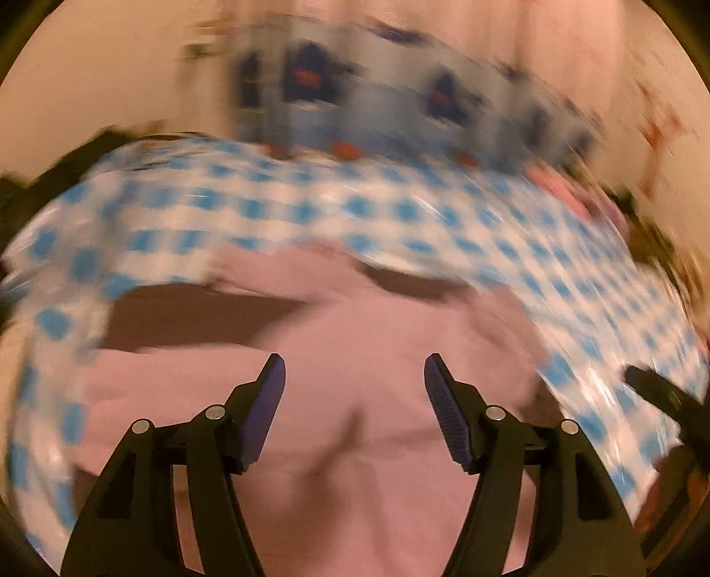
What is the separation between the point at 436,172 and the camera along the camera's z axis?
2.166 ft

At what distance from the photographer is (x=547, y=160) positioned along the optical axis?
36.19 inches

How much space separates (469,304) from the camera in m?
0.361

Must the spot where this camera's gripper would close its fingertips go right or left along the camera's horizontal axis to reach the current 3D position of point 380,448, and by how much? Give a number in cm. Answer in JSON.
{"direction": "right", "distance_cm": 2.4}

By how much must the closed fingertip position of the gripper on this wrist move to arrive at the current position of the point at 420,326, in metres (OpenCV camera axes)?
(0.081, 0.010, 0.190)

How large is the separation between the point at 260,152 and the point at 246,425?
72.1cm

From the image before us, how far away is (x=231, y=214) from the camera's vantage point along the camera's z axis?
465 mm

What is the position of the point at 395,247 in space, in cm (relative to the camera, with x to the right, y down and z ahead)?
(7.7, -7.7, 49.7)

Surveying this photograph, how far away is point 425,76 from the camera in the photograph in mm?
648

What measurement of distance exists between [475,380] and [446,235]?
349mm

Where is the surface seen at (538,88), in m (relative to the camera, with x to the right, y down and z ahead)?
(0.636, -0.689, 0.580)

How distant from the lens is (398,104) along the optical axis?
71.1 cm

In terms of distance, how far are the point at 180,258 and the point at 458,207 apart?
1.934 ft

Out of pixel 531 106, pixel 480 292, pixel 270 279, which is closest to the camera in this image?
pixel 270 279

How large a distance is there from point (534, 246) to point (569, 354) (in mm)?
319

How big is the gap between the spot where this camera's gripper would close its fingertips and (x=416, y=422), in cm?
14.4

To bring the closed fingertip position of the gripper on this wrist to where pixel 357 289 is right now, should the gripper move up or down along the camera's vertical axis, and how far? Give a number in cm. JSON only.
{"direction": "up", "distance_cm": 3.5}

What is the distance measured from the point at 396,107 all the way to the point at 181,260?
752 millimetres

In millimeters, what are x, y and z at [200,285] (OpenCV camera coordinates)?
(-199, -6, 317)

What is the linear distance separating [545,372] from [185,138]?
90.8 cm

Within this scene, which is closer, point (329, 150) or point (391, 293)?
point (391, 293)

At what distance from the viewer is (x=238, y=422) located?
7.2 cm

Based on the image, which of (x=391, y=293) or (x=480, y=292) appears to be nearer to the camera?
(x=391, y=293)

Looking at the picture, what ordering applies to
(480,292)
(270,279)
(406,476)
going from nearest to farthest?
(406,476) < (270,279) < (480,292)

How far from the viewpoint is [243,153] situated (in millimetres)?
586

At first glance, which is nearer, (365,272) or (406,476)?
(406,476)

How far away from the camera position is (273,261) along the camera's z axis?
36.0 centimetres
